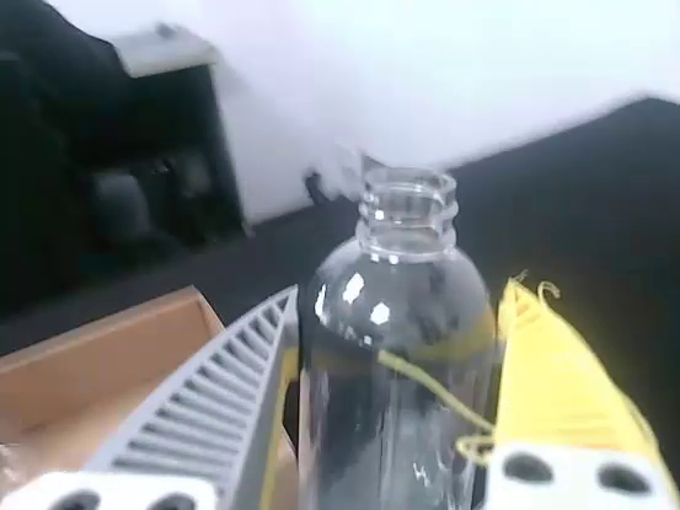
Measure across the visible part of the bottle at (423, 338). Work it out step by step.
Actual span: about 4.1 cm
Endpoints: (301, 338), (494, 338)
Span in pixels = 494 - 301 = 193 px
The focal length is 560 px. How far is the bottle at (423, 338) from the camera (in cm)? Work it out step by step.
Distance = focal length * actual span / span in pixels = 560 * 4.1 / 193 = 11.9 cm
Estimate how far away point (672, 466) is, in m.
0.291
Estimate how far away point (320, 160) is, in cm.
177.5
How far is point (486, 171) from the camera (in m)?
0.687
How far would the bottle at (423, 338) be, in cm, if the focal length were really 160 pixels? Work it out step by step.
Distance = focal length * actual span / span in pixels = 160 * 4.1 / 193 = 3.4 cm
